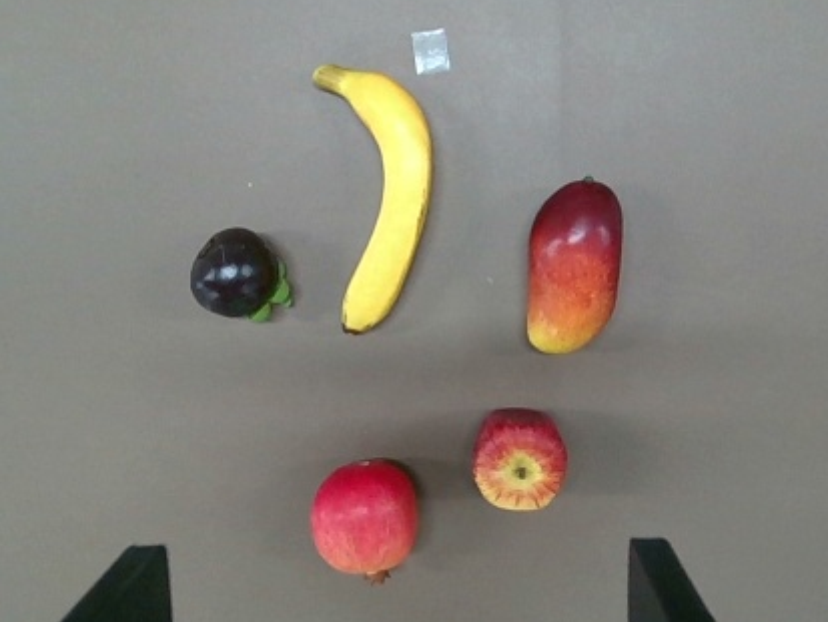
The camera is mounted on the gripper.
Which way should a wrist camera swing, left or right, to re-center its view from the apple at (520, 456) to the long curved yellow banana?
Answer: left
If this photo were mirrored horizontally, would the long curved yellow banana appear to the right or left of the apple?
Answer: right
